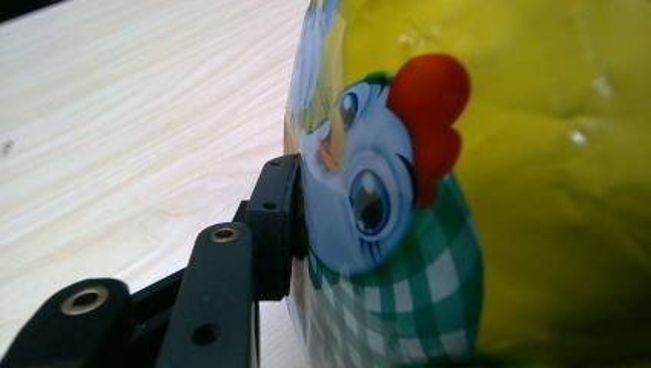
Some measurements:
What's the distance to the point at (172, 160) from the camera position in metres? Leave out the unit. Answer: 0.217
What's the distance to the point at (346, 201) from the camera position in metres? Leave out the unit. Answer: 0.071
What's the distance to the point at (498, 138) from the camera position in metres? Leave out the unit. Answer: 0.047
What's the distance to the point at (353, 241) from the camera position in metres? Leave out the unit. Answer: 0.070
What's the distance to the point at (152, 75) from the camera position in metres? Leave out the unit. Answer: 0.274
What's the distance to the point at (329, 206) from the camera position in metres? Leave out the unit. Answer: 0.077
